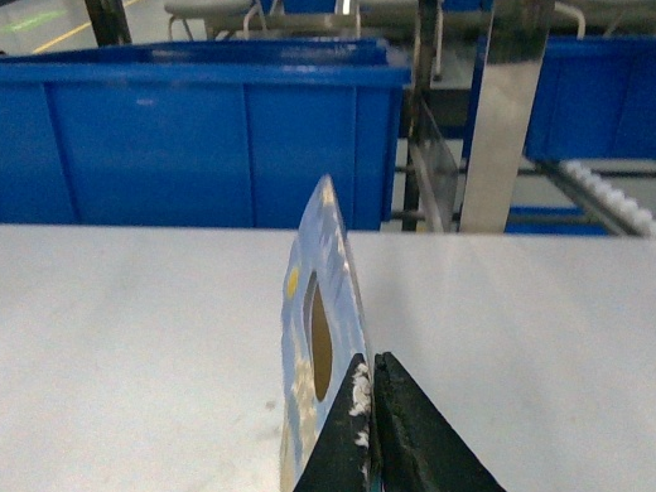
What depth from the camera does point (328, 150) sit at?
470mm

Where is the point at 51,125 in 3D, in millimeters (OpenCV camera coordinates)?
(-259, -113, 476)

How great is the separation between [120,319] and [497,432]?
0.26m

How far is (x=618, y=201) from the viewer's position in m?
0.63

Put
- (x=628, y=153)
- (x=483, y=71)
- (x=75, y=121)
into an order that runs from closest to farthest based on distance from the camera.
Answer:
(x=483, y=71)
(x=75, y=121)
(x=628, y=153)

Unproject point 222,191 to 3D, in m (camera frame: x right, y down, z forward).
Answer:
(-0.102, -0.054, 0.496)

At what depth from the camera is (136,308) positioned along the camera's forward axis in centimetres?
37.2

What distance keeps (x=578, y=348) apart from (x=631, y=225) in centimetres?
32.8

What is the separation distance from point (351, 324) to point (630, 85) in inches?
31.85

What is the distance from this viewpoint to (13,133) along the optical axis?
48.9 centimetres

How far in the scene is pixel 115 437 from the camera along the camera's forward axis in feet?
0.93

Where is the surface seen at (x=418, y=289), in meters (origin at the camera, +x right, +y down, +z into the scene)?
(0.066, 0.032, 0.376)

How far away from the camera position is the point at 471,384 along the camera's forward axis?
0.31 m

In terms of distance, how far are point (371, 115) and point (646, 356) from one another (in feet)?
0.92

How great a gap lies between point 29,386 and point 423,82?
92.1 centimetres

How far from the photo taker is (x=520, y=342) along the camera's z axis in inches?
13.10

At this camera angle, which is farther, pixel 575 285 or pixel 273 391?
pixel 575 285

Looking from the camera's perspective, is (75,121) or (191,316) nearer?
(191,316)

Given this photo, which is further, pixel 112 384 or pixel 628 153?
pixel 628 153

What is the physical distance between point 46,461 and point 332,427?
0.865 feet

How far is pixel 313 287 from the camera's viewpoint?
0.16 meters

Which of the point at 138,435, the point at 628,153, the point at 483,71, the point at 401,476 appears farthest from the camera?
the point at 628,153

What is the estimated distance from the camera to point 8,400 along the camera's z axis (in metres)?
0.30
